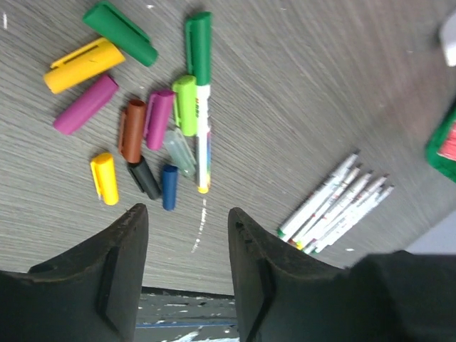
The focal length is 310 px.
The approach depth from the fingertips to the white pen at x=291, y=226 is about 4 inches.
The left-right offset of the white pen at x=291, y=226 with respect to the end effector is 5 inches to the right.
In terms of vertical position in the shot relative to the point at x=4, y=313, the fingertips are further up.
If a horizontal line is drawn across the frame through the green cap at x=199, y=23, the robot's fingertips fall below it.
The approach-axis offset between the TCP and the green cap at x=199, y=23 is 3 inches.
